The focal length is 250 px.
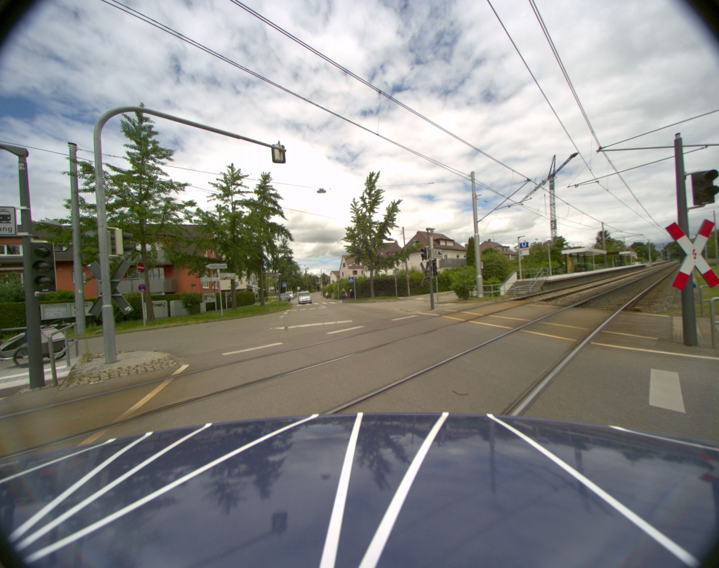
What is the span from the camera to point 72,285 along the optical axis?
933 inches

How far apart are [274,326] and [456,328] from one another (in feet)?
25.5

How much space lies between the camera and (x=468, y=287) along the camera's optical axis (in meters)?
15.8

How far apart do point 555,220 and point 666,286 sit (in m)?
59.8

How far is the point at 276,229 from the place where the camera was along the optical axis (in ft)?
82.4

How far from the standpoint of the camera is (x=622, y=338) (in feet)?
19.9

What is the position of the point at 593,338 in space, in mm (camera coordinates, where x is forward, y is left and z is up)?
(6263, -5766, -1285)

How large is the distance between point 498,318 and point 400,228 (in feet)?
57.0

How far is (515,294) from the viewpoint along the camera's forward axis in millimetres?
21394

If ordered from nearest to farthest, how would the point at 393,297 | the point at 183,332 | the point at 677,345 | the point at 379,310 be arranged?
1. the point at 677,345
2. the point at 183,332
3. the point at 379,310
4. the point at 393,297

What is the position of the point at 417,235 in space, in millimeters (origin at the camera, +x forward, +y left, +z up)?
(48352, -10771, 9769)

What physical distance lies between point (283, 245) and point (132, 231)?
19036 mm

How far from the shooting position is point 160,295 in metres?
22.8

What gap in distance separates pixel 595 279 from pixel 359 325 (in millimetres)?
39197

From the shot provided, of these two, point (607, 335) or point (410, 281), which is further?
point (410, 281)

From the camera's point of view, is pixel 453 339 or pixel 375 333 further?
pixel 375 333

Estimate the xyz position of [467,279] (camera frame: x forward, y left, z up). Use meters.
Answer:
(15.95, -6.74, 0.43)

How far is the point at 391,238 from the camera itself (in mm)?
25863

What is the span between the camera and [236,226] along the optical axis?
16092 millimetres

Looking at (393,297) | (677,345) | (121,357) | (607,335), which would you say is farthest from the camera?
(393,297)

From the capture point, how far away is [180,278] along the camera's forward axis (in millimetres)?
25096

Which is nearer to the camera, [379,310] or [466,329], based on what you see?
[466,329]

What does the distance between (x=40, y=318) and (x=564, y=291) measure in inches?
1367
